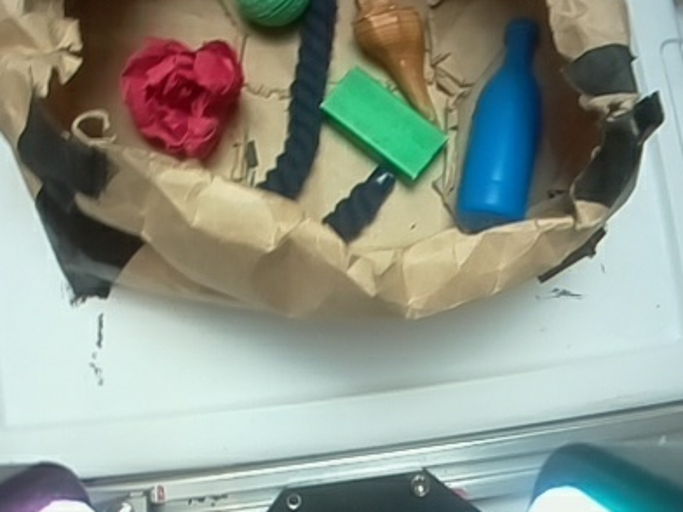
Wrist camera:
**Question:** Say whether the white desk near (344, 356) is located less than 7 inches from the camera that shot this. Format: JSON
**Answer:** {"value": false}

**Question:** So how far away from us is the red fabric flower near (180, 91) in this picture? Answer in inches. Format: JSON
**Answer:** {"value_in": 10.7}

**Question:** The shell near (392, 32): more than 27 inches from the lens or not? Format: JSON
**Answer:** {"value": false}

**Question:** Using depth, how far is the red fabric flower near (180, 91) from the blue bottle near (500, 140)? Answer in inches. Format: JSON
**Answer:** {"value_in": 6.1}

**Question:** What distance is the green block near (382, 121) from the camera at? Answer in inches. Format: JSON
**Answer:** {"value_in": 11.7}

**Question:** Where along the depth axis is the point at (30, 269), counting from the camera? Answer in inches. Format: JSON
**Answer:** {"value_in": 11.5}

**Question:** Checking: how far is the blue bottle near (500, 140) from my camera right now? Answer in inches. Format: JSON
**Answer:** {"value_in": 11.3}

